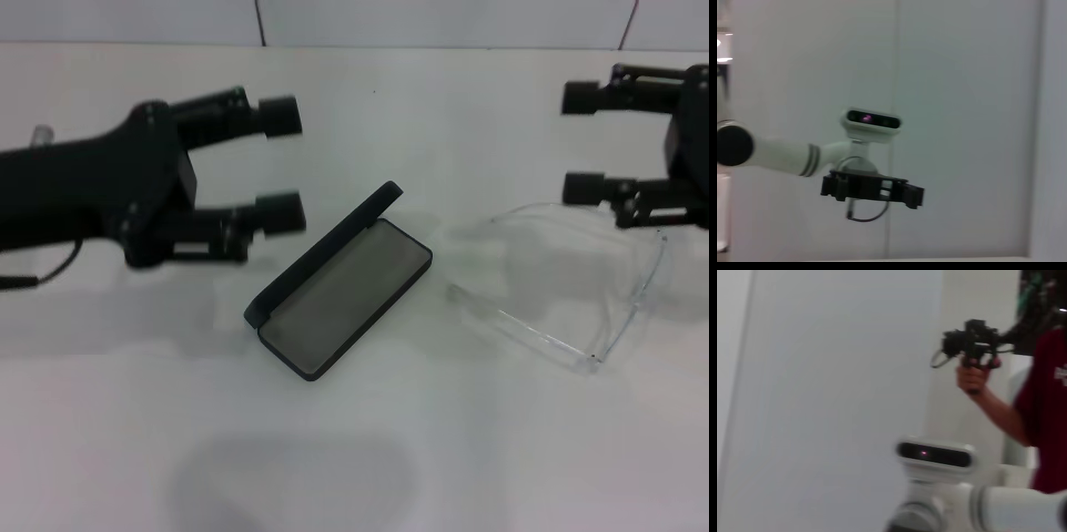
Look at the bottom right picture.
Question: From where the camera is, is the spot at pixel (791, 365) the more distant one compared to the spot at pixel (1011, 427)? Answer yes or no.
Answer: no

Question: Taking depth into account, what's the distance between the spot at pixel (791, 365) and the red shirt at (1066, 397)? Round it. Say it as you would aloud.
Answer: twenty-five inches

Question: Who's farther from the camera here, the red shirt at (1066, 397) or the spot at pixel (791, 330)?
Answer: the red shirt at (1066, 397)

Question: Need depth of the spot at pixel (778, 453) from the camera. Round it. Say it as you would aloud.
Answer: thirty-four inches

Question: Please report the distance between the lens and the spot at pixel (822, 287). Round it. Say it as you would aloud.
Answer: thirty-five inches

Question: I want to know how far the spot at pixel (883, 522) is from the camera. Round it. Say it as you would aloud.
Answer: thirty-four inches

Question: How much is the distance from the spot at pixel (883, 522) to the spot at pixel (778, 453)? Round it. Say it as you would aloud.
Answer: ten inches

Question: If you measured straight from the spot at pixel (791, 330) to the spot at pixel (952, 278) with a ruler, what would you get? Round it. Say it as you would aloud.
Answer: fifty-two inches

